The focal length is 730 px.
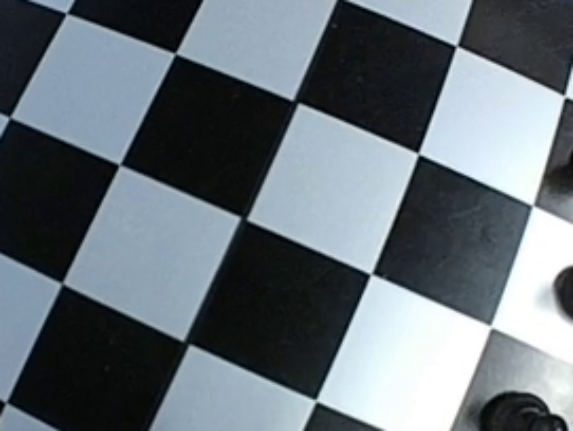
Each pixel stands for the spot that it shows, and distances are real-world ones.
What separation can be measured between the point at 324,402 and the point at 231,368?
0.89 inches

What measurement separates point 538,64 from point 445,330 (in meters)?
0.073

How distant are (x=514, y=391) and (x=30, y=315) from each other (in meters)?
0.115

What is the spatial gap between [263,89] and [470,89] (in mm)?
52

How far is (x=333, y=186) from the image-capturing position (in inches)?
6.75

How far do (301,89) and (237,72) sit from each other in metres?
0.016

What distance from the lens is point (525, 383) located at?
164mm

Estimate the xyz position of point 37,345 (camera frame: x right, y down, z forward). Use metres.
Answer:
(-0.058, 0.031, 0.161)

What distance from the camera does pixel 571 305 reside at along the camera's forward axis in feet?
0.543

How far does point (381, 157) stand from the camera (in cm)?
17.4

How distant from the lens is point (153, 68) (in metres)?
0.176

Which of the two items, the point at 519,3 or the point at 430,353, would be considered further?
the point at 519,3

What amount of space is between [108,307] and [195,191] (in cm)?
3.4

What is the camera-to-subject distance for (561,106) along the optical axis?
0.588 ft

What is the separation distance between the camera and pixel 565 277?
16.9 cm

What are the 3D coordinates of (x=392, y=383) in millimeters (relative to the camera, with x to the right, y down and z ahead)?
(25, 38, 163)

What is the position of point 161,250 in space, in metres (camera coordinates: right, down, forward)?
(-0.029, 0.008, 0.167)

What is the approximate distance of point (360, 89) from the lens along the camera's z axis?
0.581ft

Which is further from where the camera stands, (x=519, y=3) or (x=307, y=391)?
(x=519, y=3)

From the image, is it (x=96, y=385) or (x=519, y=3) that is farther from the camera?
(x=519, y=3)

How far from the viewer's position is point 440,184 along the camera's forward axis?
6.81 inches
